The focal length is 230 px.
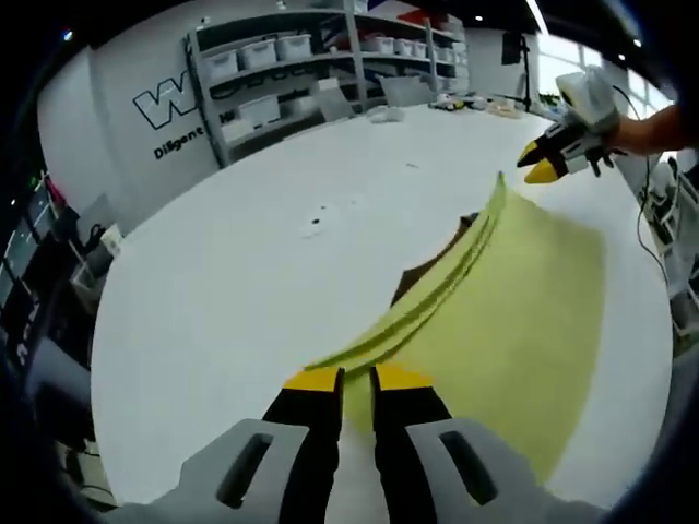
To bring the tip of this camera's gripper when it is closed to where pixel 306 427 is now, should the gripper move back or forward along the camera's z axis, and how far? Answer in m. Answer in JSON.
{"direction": "back", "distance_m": 0.065}

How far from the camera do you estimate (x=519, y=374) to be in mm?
126

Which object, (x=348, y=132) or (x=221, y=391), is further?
(x=348, y=132)

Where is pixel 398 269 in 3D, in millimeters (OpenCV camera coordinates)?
(44, 8, 231)

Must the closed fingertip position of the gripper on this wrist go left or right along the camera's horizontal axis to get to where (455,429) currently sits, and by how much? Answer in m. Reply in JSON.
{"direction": "right", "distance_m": 0.034}

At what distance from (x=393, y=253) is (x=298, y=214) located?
0.546 ft

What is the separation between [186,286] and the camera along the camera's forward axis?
0.262m

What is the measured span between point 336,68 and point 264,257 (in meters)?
2.954

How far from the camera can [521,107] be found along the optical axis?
49.01 inches

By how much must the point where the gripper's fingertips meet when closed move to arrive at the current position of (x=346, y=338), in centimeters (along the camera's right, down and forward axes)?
(-0.3, 1.4, 6.0)

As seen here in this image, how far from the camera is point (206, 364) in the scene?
0.580ft

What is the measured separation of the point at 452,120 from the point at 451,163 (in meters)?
0.505

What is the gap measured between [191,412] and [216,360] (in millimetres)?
62

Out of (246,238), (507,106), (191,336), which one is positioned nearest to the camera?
(191,336)

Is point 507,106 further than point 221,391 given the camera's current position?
Yes

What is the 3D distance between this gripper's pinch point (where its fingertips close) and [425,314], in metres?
0.083

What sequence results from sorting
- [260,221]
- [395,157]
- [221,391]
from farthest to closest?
[395,157] > [260,221] > [221,391]

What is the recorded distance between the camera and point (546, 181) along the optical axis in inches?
7.78

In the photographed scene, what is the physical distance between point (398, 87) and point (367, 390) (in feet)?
4.935

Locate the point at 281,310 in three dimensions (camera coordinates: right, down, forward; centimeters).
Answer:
(-7.1, 4.8, 21.5)

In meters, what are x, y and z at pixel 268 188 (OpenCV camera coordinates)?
(-0.177, -0.151, 0.440)

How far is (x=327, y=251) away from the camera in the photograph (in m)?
0.266

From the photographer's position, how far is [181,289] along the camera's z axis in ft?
0.849

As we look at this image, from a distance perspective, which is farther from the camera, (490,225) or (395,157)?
(395,157)

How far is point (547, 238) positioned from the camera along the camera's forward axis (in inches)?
8.65

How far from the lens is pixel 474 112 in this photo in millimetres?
878

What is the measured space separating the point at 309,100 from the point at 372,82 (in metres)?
1.510
